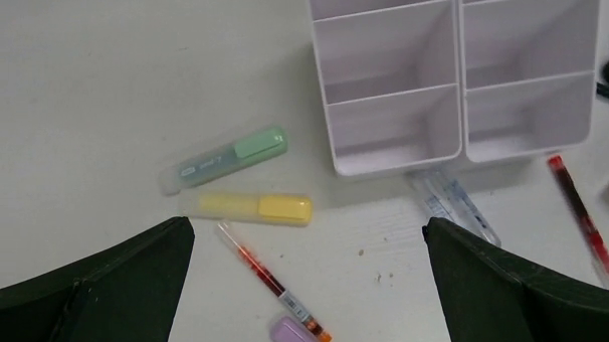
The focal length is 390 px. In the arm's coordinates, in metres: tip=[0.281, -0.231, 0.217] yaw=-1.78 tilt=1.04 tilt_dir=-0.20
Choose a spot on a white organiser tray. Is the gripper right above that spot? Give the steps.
White organiser tray: at (454, 40)
Where the gripper would land: (323, 235)
Offset right in the image ≈ 0.092 m
Offset up in the image ≈ 0.125 m
Image right, in the arm's axes = (cos(yaw), sin(yaw)) = (cos(-1.78), sin(-1.78)) = (-0.208, -0.978)
Image up, in the arm's axes = (-sin(yaw), cos(yaw)) = (0.978, -0.208)
Move = offset right * image right + offset up * image up = 0.092 * (-0.208, -0.978) + 0.125 * (0.978, -0.208) = (0.103, -0.116) m
Goal = tip + move = (0.281, -0.231) + (0.103, -0.116) = (0.384, -0.347) m
Length of the move = sqrt(0.103^2 + (-0.116)^2) = 0.155 m
Lined up (within 0.02 m)? 0.155 >= 0.02, so no
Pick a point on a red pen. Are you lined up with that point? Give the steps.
Red pen: at (606, 268)
Where the gripper would land: (323, 235)
Offset right in the image ≈ 0.247 m
Offset up in the image ≈ -0.031 m
Image right, in the arm's axes = (cos(yaw), sin(yaw)) = (cos(-1.78), sin(-1.78)) = (-0.208, -0.978)
Image up, in the arm's axes = (-sin(yaw), cos(yaw)) = (0.978, -0.208)
Move = offset right * image right + offset up * image up = 0.247 * (-0.208, -0.978) + (-0.031) * (0.978, -0.208) = (-0.082, -0.235) m
Goal = tip + move = (0.281, -0.231) + (-0.082, -0.235) = (0.199, -0.466) m
Length of the move = sqrt((-0.082)^2 + (-0.235)^2) = 0.249 m
Lined up (within 0.02 m)? 0.249 >= 0.02, so no
